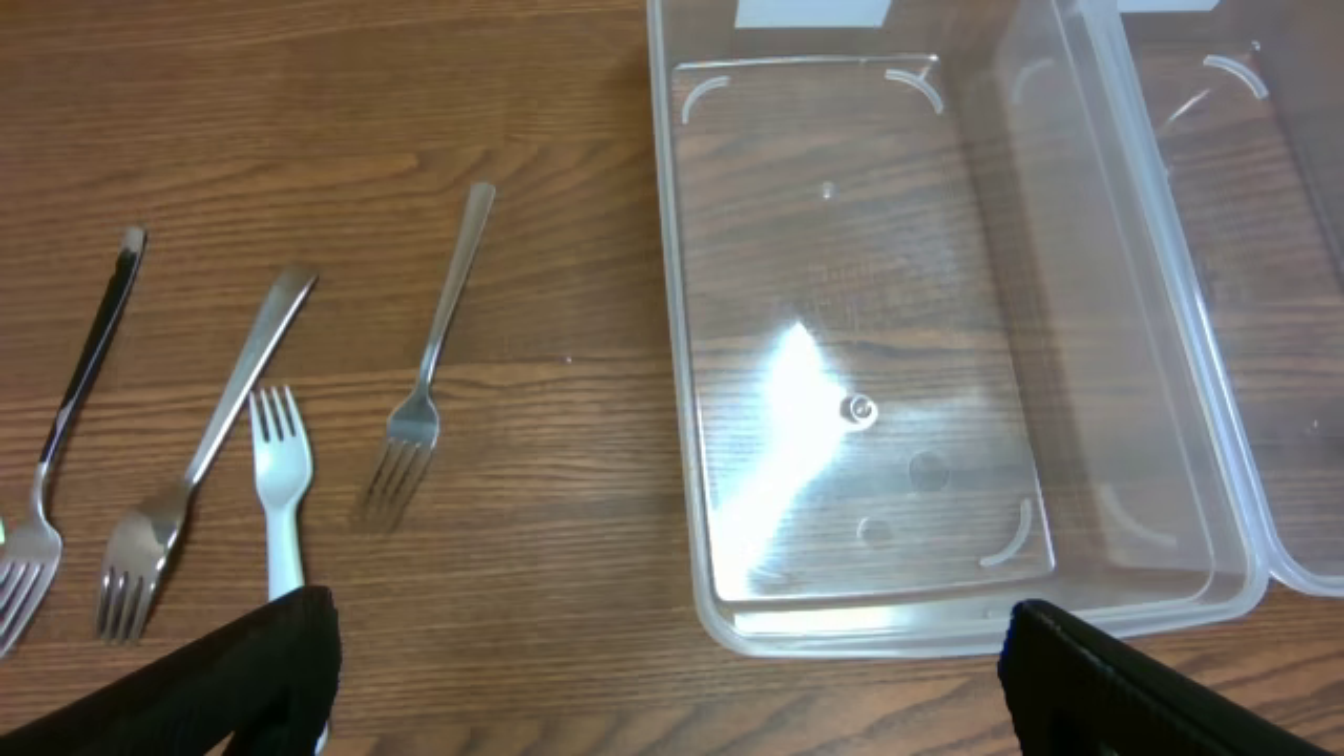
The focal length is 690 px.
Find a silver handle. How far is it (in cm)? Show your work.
Location: (297, 280)
Edges: (187, 470), (303, 267)
Size in pixels = sqrt((303 - 187)**2 + (470 - 267)**2) = 234 px
Real size ~ 10.8 cm
Depth = focal length * real size / size in pixels = 690 * 10.8 / 234 = 31.8 cm
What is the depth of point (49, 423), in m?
0.315
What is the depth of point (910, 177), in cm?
36.6
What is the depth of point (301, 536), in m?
0.303
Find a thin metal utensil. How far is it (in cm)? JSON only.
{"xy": [412, 423], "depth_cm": 31.9}
